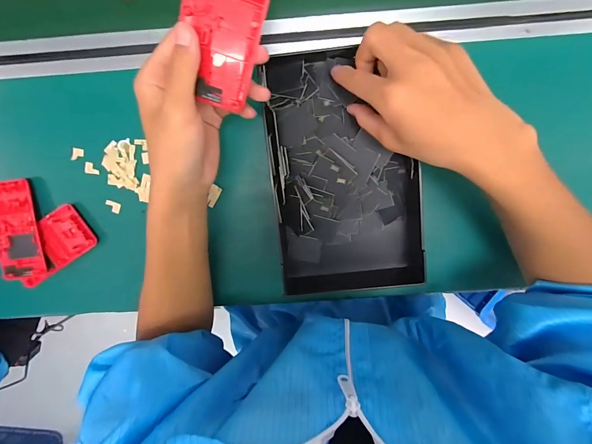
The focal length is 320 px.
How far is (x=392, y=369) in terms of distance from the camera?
0.272 metres

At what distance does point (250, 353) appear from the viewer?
334mm

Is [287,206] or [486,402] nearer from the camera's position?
[486,402]

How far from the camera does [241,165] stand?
1.376 feet

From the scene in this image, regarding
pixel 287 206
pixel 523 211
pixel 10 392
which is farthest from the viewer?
pixel 10 392

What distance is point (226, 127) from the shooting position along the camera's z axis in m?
0.391

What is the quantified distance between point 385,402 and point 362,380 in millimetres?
23

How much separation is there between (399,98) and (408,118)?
0.68 inches

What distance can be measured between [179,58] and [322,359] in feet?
0.878

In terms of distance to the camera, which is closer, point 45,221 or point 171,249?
point 171,249

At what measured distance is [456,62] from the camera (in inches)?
9.95

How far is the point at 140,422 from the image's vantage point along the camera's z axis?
0.247 m

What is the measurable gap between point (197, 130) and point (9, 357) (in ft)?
2.600

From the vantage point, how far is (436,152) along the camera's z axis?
264mm

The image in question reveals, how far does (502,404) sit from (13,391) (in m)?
1.832

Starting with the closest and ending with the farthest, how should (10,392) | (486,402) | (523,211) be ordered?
1. (486,402)
2. (523,211)
3. (10,392)

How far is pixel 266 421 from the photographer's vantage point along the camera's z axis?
0.777 feet

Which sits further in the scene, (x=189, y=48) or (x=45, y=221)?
(x=45, y=221)

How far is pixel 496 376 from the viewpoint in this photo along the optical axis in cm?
25.0

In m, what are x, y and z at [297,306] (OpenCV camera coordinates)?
(0.002, 0.117, 0.439)

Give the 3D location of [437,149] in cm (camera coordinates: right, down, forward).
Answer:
(11.7, -6.0, 26.3)

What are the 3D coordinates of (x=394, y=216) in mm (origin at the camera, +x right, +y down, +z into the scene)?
(120, -7, 387)

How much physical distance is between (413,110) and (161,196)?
0.224 m
